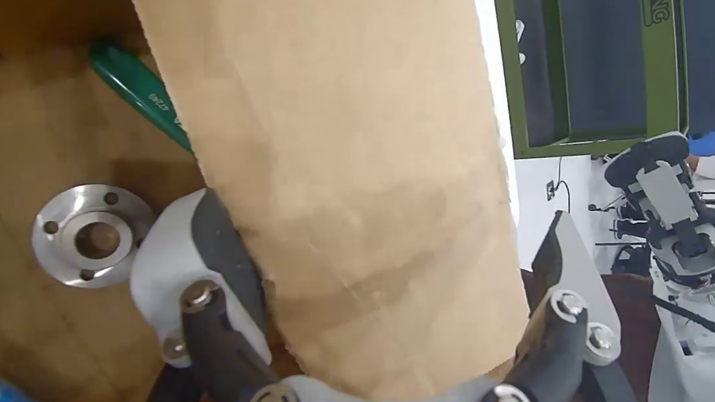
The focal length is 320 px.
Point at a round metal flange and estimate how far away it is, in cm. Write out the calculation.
Pixel: (89, 232)
Opposite edges: (65, 284), (110, 186)
Size in the image = √((110 - 65)² + (284 - 186)²) = 108 px
Actual size ≈ 5.6 cm
Depth = focal length × actual size / size in the image = 320 × 5.6 / 108 = 16.6 cm
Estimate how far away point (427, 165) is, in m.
0.128
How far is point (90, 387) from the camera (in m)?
0.161
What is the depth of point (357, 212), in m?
0.123
